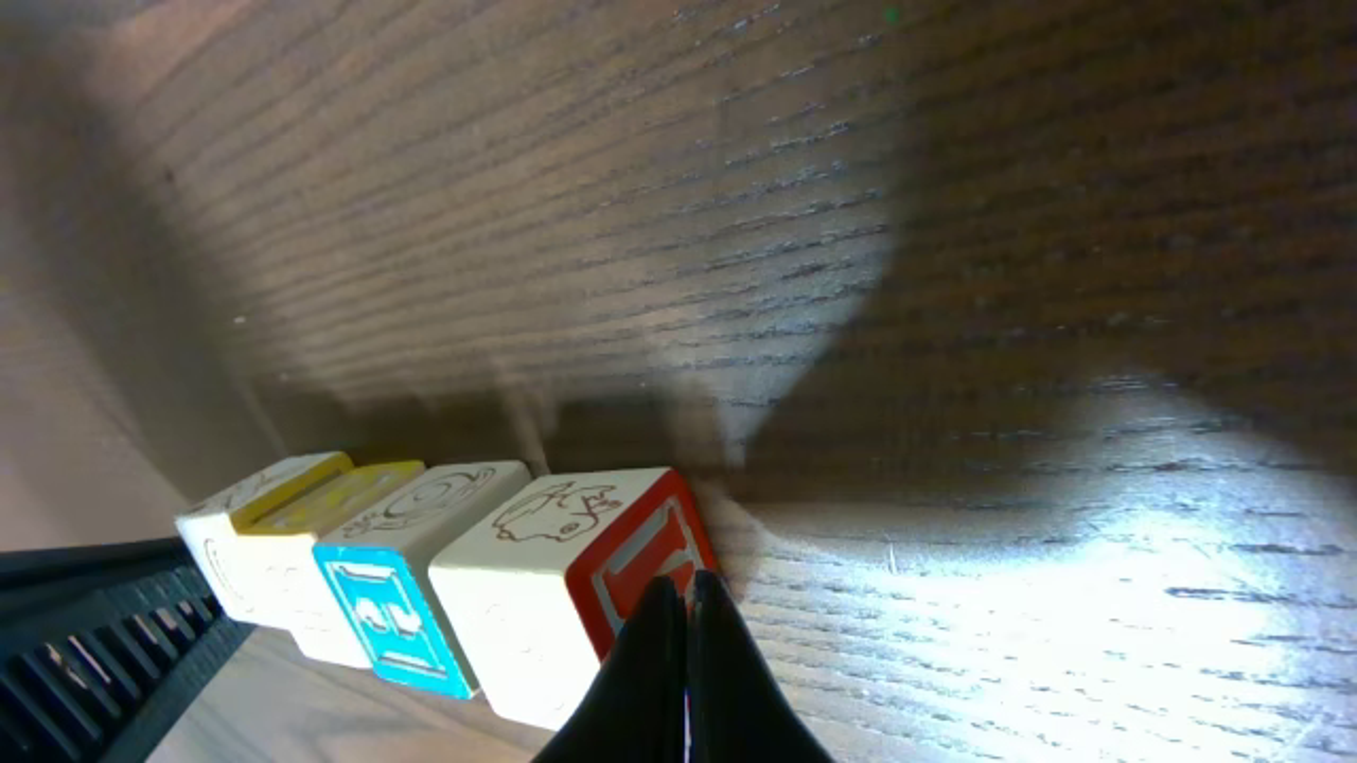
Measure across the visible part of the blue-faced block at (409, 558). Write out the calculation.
Actual size: about 3.8 cm
Opposite edges: (381, 674), (432, 469)
Size in pixels = sqrt((432 - 381)^2 + (674 - 469)^2) = 211 px
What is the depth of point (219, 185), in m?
0.148
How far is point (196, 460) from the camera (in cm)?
21.7
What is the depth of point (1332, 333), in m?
0.063
